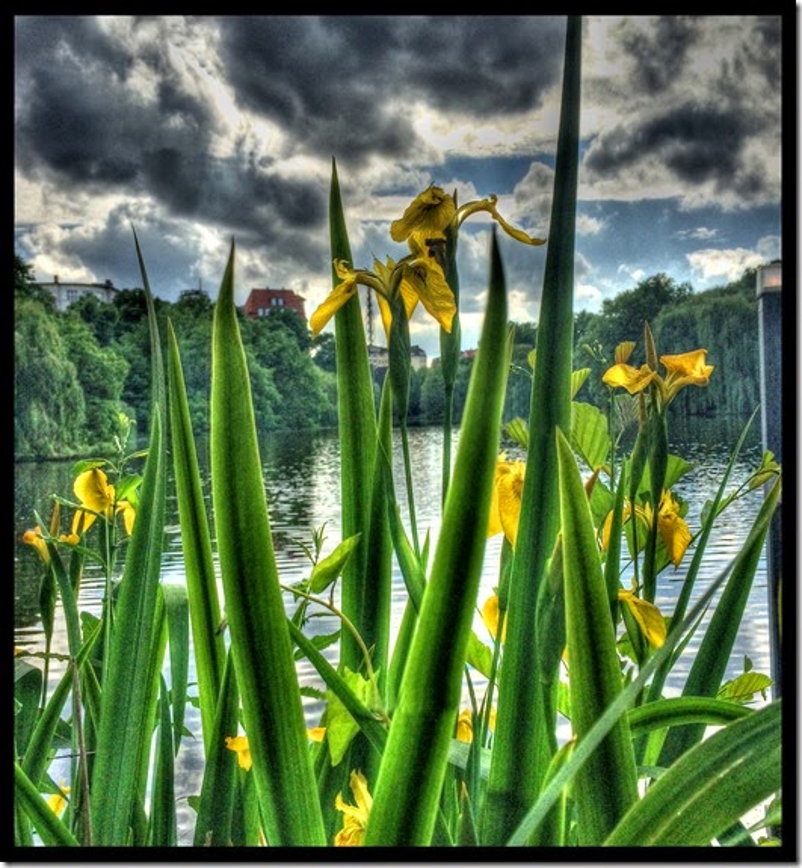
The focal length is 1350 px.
the tall green leaf blade at x=542, y=492 camera depth ... 106.0 cm
